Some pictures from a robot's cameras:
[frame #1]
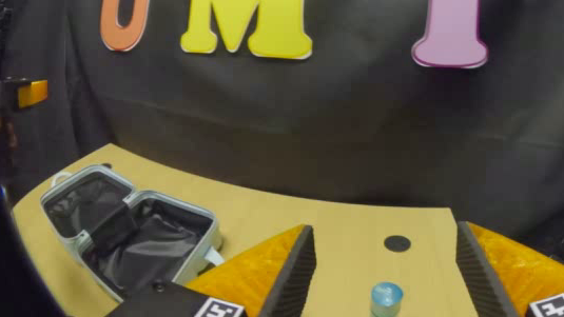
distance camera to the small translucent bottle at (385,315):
358mm
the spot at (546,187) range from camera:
682mm
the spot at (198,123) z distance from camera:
912mm
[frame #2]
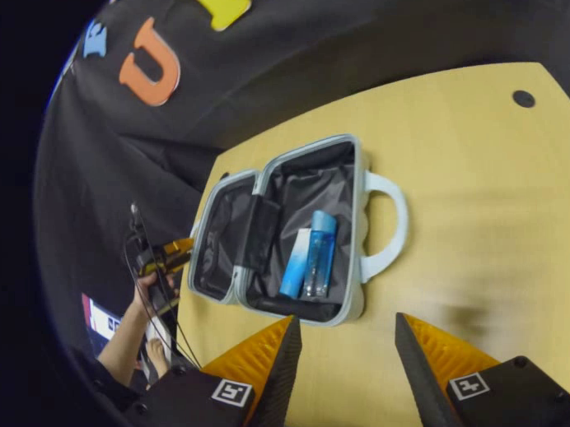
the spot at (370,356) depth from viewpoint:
353mm
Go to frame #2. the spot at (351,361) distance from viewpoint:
369mm
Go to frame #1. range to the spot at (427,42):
624mm
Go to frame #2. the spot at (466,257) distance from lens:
321mm
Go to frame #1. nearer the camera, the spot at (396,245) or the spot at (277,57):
The spot at (396,245)
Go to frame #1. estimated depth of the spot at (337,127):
780mm
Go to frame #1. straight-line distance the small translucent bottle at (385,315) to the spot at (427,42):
583mm
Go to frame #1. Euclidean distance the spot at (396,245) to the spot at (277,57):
533mm
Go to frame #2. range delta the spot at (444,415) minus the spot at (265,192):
-529mm
